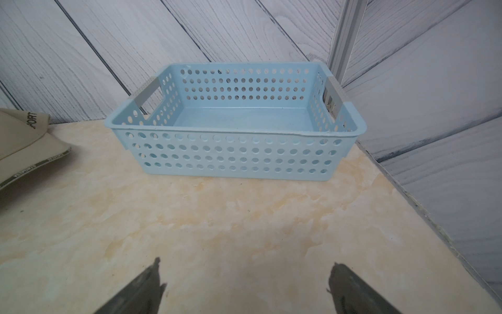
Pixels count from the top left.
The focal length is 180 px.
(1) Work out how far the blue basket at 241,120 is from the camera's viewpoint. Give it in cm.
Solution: It's about 33.2 centimeters away.
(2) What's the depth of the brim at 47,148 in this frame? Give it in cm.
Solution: Its depth is about 25.3 centimeters.
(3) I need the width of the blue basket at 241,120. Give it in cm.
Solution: Probably around 28.3 centimeters.
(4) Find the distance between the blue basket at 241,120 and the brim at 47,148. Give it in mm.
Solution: Close to 293 millimeters.
